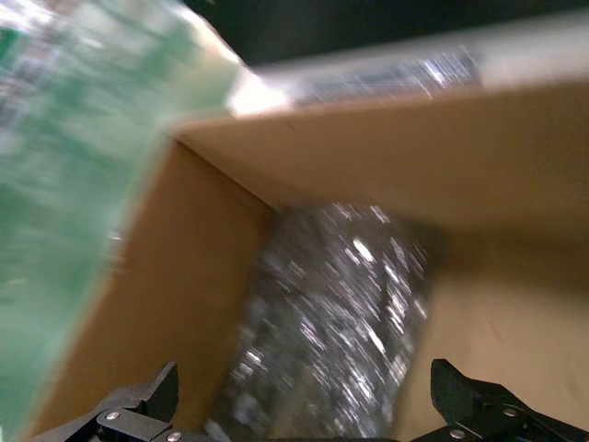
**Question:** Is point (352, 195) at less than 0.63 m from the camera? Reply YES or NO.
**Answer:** YES.

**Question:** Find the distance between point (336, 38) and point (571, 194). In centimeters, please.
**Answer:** 31.8 cm.

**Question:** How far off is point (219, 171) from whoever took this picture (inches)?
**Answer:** 12.2 in.

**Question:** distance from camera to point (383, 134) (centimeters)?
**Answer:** 19.1 cm.

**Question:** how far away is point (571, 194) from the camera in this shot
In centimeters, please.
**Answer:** 18.8 cm.

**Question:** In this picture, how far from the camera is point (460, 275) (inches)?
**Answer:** 10.3 in.

